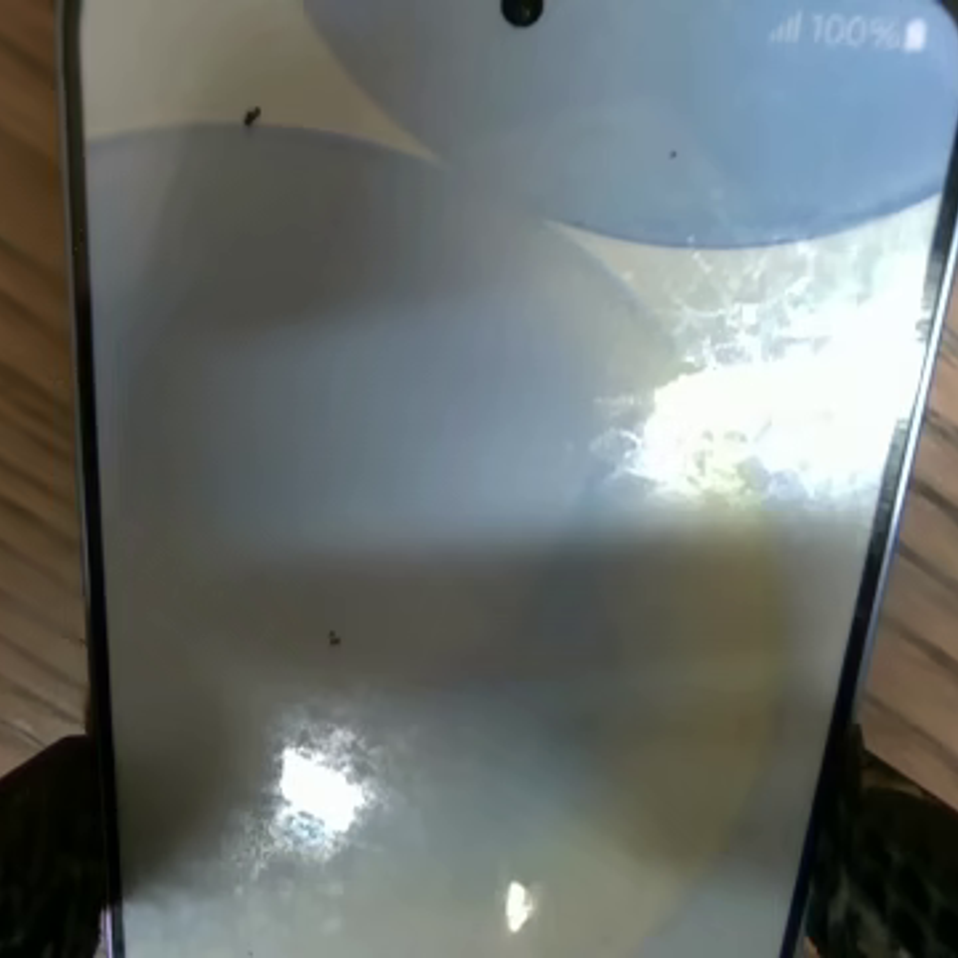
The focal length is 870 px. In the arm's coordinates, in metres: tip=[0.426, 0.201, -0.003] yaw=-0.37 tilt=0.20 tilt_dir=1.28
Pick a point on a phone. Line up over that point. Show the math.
Phone: at (517, 248)
Going straight down, the gripper lands at: (467, 786)
Gap right in the picture ≈ 0.004 m
Gap up in the picture ≈ 0.057 m
Picture right, in the arm's axes = (cos(yaw), sin(yaw)) = (cos(-0.37), sin(-0.37)) = (0.932, -0.362)
Picture up, in the arm's axes = (-sin(yaw), cos(yaw)) = (0.362, 0.932)
Move = gap right × picture right + gap up × picture up = 0.004 × (0.932, -0.362) + 0.057 × (0.362, 0.932) = (0.024, 0.052) m
New position = tip + move = (0.426, 0.201) + (0.024, 0.052) = (0.450, 0.253) m
Distance to move = √(0.024² + 0.052²) = 0.057 m
Lined up to begin with (within 0.02 m)? 0.057 ≥ 0.02, so no
